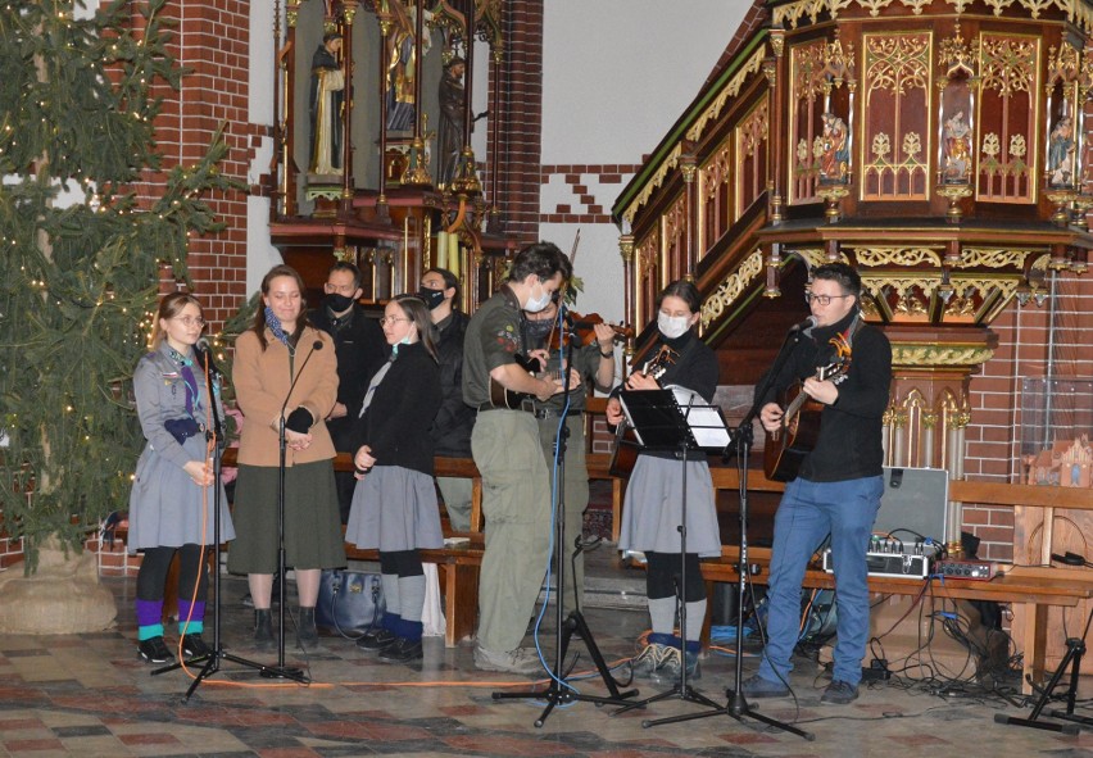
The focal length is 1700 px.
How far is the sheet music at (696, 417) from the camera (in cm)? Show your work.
Endpoints: (666, 386), (723, 451)
Real size ≈ 39.1 cm
Size in the image = sqrt((723 - 666)^2 + (451 - 386)^2) = 86 px
Distance from the camera = focal length * real size / size in the image = 1700 * 39.1 / 86 = 772.9 cm
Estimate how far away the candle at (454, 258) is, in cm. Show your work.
Endpoints: (454, 232), (454, 275)
Real size ≈ 35.3 cm
Size in the image = 275 - 232 = 43 px
Distance from the camera = focal length * real size / size in the image = 1700 * 35.3 / 43 = 1395.6 cm
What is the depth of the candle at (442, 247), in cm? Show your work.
Endpoints: (442, 231), (442, 268)
Real size ≈ 30.6 cm
Size in the image = 268 - 231 = 37 px
Distance from the camera = focal length * real size / size in the image = 1700 * 30.6 / 37 = 1405.9 cm
